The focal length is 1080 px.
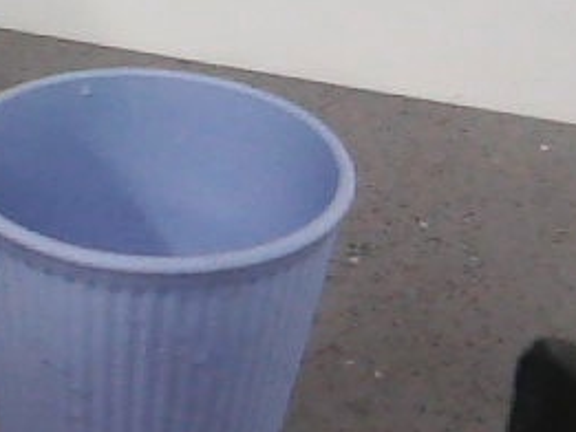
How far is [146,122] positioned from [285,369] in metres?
0.07

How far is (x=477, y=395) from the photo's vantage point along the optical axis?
13.22 inches

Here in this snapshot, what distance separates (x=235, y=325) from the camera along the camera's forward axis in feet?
0.65

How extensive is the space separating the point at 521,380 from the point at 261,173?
0.440 ft

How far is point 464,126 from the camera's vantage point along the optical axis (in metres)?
0.49

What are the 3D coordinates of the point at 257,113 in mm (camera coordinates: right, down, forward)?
(-7, -23, 245)

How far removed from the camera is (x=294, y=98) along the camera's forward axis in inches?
19.48

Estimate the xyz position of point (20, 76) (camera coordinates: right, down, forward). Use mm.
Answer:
(-122, -64, 481)

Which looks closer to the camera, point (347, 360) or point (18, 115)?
point (18, 115)

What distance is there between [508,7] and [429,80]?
0.158ft

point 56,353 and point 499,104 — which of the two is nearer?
point 56,353

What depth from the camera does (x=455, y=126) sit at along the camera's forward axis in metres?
0.49

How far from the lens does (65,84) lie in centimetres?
24.1

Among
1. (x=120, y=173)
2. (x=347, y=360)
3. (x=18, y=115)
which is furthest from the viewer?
(x=347, y=360)

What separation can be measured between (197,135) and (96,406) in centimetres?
7.4

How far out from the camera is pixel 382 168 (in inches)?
17.61

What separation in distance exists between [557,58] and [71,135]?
0.30 m

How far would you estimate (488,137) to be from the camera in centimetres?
48.1

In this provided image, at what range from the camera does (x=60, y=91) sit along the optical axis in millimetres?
240

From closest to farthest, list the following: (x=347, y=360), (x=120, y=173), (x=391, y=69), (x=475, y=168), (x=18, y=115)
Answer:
(x=18, y=115)
(x=120, y=173)
(x=347, y=360)
(x=475, y=168)
(x=391, y=69)

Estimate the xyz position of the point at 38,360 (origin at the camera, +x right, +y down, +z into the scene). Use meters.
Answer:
(-0.047, 0.027, 0.202)

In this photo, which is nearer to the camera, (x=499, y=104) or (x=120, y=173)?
(x=120, y=173)

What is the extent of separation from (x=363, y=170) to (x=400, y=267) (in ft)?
0.21
